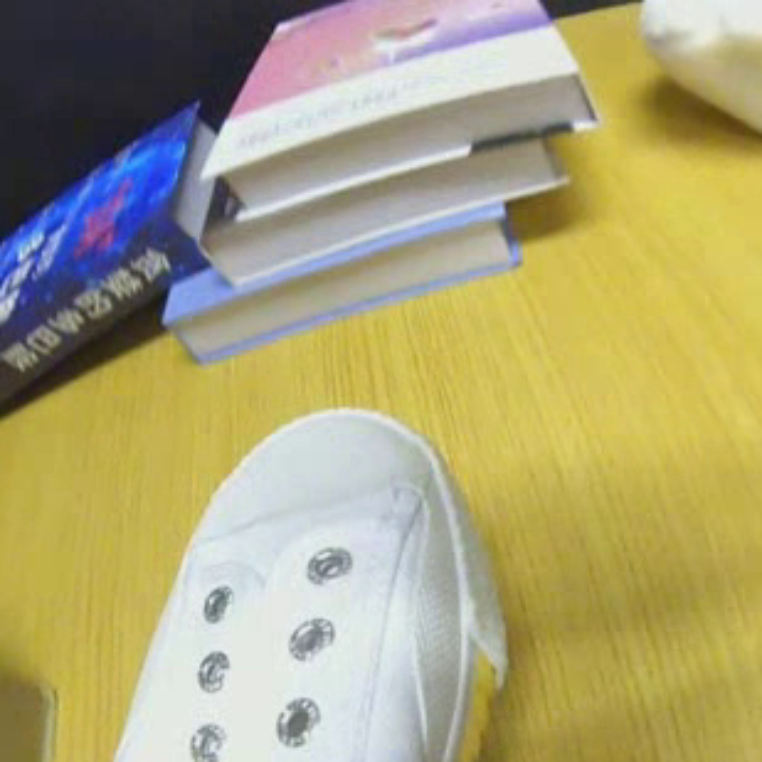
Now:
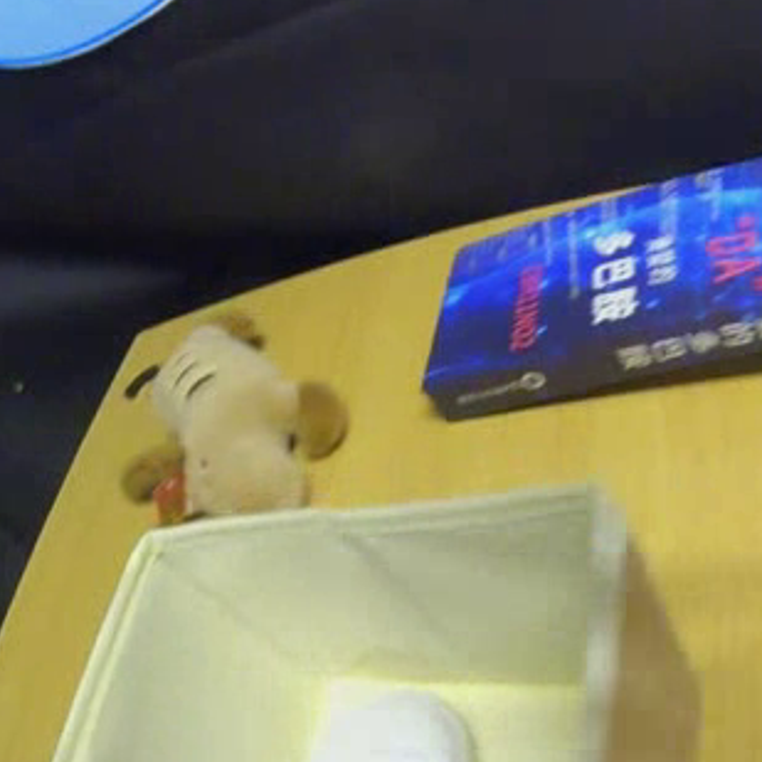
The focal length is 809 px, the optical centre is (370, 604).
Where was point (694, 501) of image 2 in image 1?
[75, 490]
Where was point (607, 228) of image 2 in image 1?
[35, 233]
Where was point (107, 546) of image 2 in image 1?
out of view
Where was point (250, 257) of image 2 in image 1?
out of view
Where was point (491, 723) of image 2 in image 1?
out of view
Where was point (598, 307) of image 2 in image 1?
out of view
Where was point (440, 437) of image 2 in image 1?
out of view
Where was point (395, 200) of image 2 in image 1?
out of view
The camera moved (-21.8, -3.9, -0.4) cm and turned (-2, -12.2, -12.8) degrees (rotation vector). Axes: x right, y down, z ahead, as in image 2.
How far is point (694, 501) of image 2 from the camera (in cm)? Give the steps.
In image 1: (75, 490)
Lens distortion: too large to triangulate
Depth by eye ≈ 40.7 cm
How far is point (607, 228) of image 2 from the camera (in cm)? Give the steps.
In image 1: (35, 233)
Lens distortion: too large to triangulate
Depth by eye ≈ 47.1 cm
